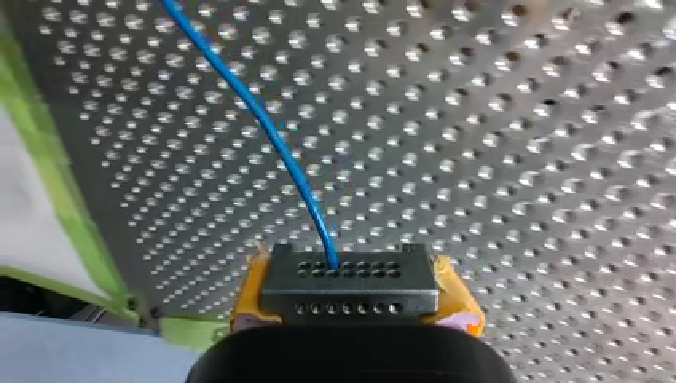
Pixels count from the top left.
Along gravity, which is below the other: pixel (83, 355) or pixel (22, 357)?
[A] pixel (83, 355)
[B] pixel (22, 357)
A

